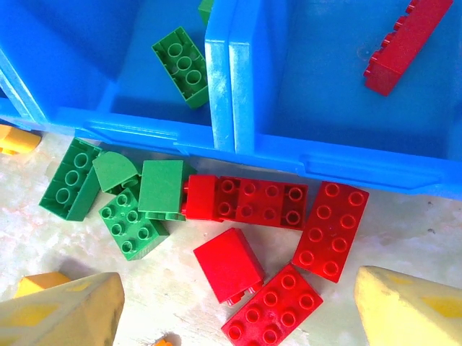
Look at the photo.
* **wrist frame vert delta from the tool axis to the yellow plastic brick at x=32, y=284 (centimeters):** 8.9 down
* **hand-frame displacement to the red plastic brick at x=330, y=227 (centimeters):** 6.3 right / 3.8 down / 8.4 forward
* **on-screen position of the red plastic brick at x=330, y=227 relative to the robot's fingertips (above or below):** above
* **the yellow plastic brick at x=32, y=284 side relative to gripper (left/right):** left
